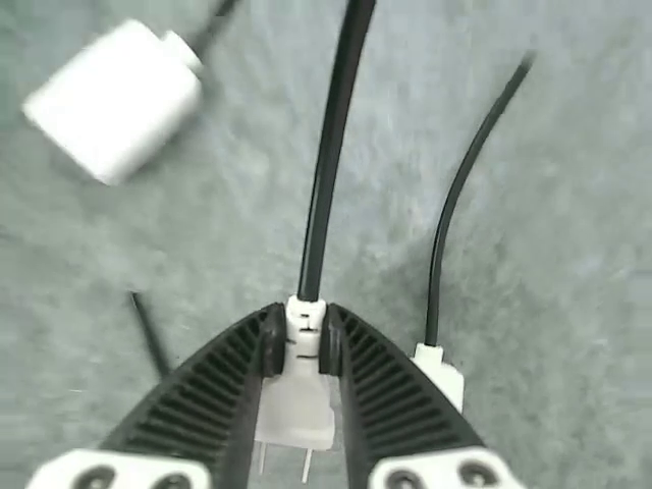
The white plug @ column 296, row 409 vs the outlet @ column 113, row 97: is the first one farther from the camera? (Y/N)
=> N
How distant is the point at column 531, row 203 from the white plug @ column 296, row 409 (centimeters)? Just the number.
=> 15.8
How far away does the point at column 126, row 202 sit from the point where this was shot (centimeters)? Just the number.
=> 18.6
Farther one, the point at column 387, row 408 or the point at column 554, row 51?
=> point at column 554, row 51
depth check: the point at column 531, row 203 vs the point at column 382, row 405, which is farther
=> point at column 531, row 203
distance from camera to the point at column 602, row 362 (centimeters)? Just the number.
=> 23.6
